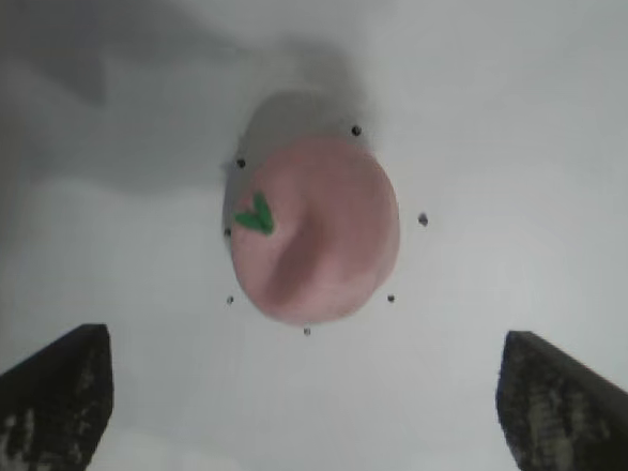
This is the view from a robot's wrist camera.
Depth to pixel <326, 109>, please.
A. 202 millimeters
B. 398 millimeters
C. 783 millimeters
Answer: A
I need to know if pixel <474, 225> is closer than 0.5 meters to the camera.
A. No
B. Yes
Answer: B
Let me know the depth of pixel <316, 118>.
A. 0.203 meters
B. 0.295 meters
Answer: A
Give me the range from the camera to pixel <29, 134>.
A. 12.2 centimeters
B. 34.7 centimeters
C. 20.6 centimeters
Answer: C
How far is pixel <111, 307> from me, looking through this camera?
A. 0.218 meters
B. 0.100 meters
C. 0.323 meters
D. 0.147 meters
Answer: A
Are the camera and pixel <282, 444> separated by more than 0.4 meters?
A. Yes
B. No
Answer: B
